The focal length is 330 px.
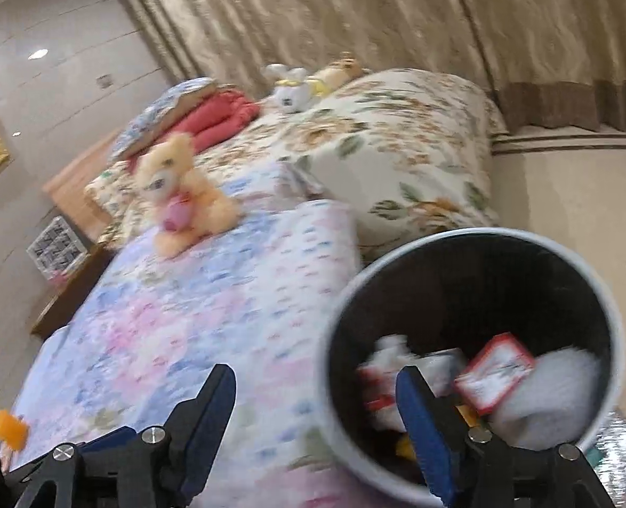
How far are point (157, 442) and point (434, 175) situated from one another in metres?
0.64

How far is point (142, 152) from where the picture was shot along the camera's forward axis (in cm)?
125.3

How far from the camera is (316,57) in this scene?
158.4 centimetres

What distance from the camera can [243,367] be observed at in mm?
287

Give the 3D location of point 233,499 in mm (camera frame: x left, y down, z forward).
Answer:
(58, 175, 183)

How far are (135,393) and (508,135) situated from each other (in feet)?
5.81

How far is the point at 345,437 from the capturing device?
0.534ft

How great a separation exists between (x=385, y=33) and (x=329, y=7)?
12.74 inches

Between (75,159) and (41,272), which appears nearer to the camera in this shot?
(41,272)

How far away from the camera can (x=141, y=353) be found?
1.295 feet

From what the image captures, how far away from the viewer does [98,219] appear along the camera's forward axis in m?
1.42

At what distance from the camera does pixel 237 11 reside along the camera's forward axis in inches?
59.24

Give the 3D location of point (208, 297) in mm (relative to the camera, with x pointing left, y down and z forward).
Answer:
(138, 56, 418)

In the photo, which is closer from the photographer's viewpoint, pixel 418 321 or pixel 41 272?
pixel 418 321

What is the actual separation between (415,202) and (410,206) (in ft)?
0.04

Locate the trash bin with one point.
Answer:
[474, 357]

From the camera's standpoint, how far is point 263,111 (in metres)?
1.45
